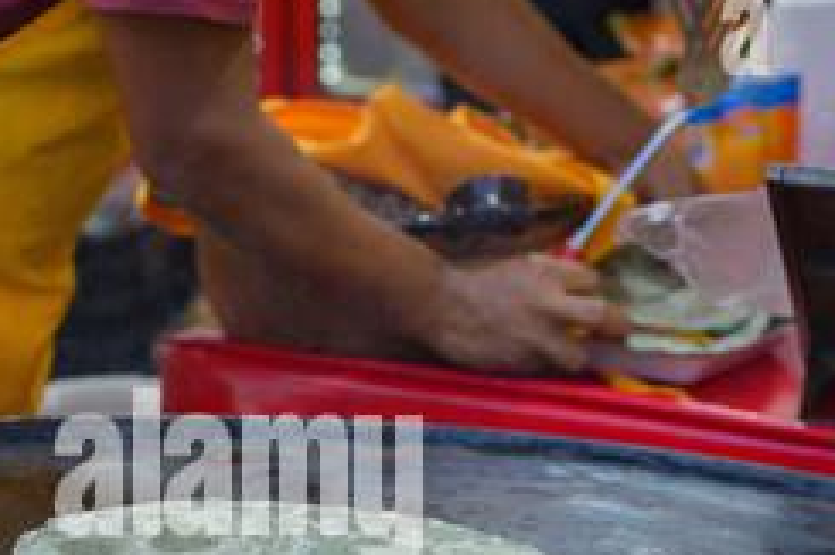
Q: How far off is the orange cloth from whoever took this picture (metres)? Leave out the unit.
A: 2.38
